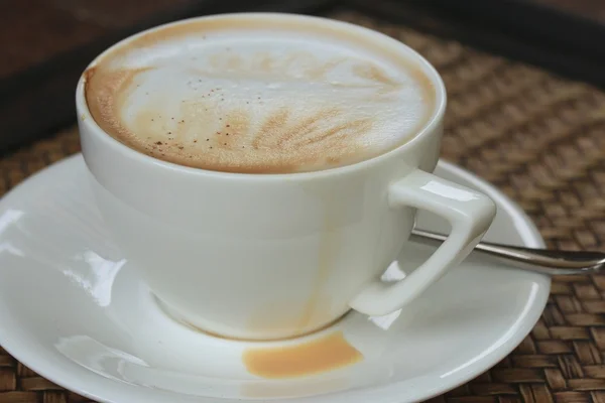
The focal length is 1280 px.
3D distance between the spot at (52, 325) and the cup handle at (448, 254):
10.5 centimeters
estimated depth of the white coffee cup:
31.5 centimeters
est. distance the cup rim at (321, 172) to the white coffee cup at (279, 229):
1.8 centimeters
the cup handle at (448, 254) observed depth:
32.2 centimeters
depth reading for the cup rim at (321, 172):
30.9 centimeters
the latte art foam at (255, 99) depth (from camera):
34.6 centimeters
